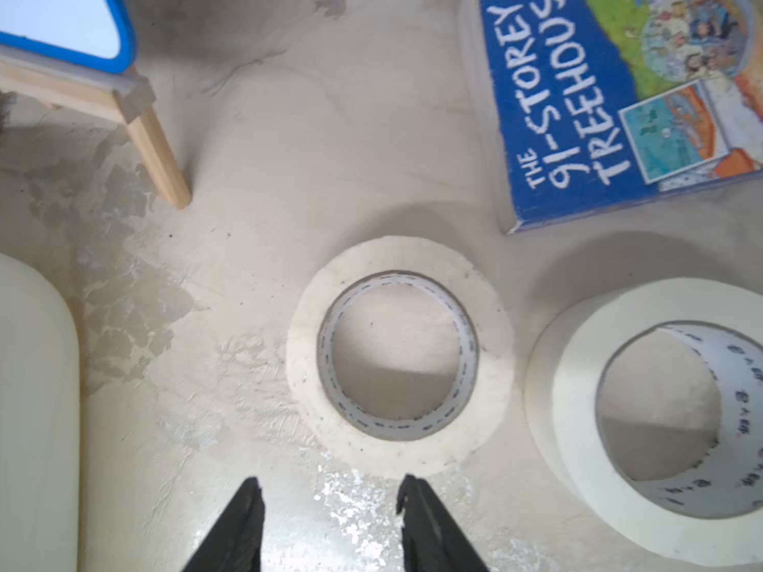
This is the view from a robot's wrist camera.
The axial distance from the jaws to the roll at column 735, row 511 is 35 millimetres.
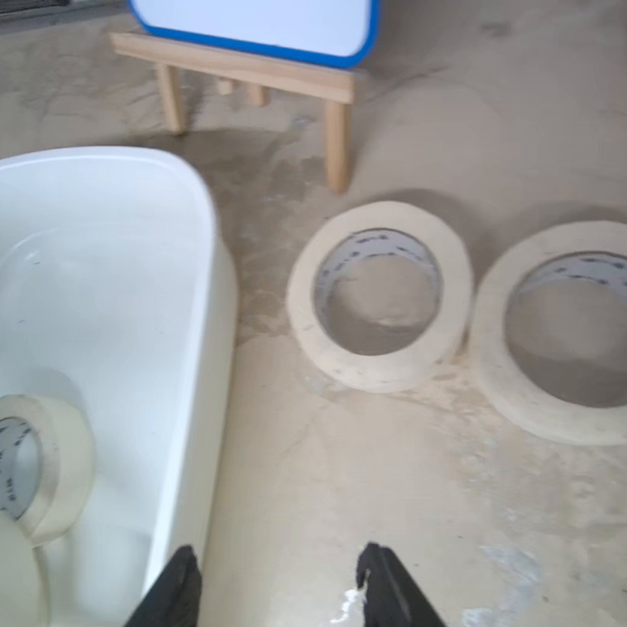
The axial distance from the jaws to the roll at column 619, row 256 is 155 millimetres.
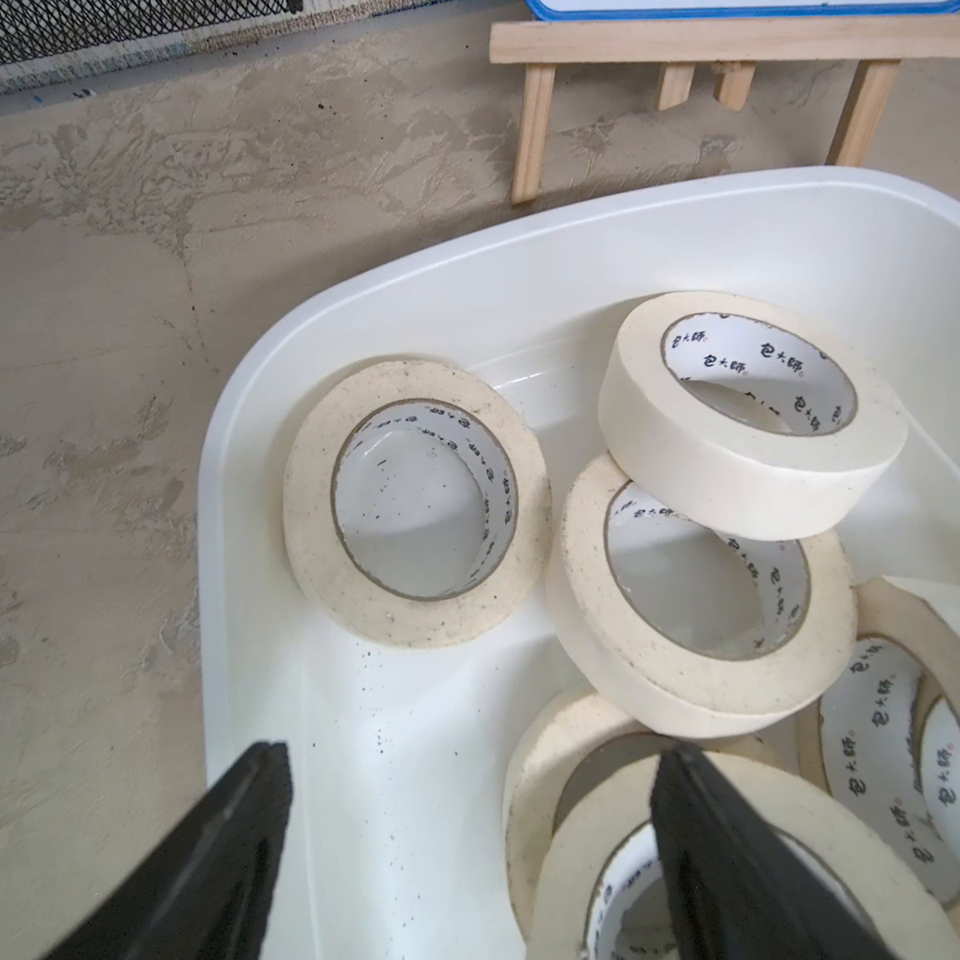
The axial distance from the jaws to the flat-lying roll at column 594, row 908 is 29 millimetres.
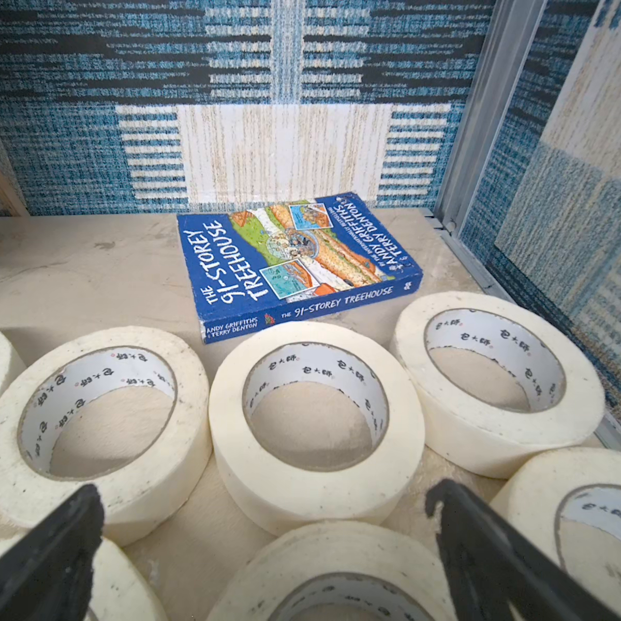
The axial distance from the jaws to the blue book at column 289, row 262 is 232 millimetres.
